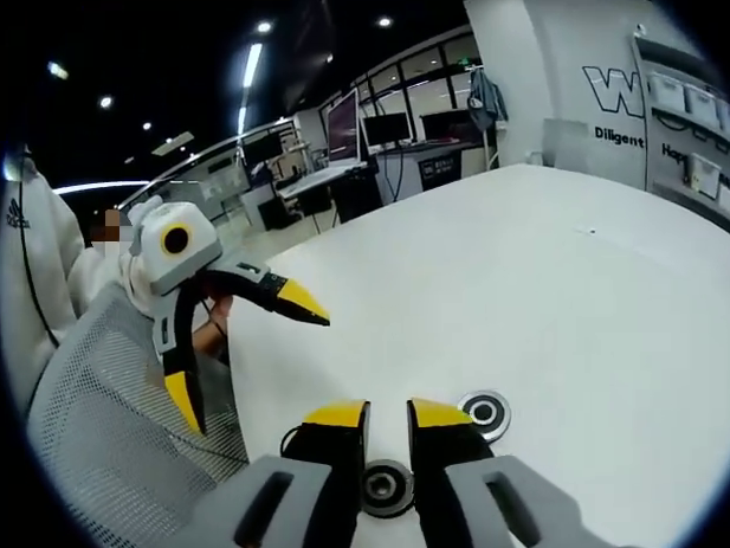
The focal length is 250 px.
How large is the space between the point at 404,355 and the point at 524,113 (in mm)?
2531

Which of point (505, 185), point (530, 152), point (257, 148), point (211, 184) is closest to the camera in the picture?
point (505, 185)

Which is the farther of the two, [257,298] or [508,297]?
[508,297]

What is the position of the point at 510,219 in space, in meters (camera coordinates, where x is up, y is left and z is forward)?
(0.109, -0.282, 0.423)

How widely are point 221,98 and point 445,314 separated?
479.0 centimetres

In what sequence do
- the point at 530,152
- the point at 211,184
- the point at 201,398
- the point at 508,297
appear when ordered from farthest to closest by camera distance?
1. the point at 211,184
2. the point at 530,152
3. the point at 508,297
4. the point at 201,398

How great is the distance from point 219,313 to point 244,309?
0.565ft

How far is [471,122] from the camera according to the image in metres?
2.069

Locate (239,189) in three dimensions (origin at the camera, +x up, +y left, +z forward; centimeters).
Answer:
(185.5, 277.2, 480.7)

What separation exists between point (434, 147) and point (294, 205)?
258.0 centimetres

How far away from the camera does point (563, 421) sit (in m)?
0.118

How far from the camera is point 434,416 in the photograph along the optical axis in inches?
3.32

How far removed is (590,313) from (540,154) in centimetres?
228.8

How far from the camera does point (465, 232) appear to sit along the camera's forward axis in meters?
0.419

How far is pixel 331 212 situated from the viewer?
369.2 cm

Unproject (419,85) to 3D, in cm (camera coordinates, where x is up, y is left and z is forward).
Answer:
(311.3, -83.7, 319.8)

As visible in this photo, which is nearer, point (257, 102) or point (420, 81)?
point (420, 81)

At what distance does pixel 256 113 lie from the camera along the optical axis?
4.077 m

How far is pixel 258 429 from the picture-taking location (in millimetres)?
191

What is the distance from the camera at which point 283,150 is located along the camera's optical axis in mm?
3291

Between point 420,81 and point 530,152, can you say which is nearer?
point 530,152

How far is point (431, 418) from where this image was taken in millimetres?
84

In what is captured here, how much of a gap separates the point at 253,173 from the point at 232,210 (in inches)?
69.36
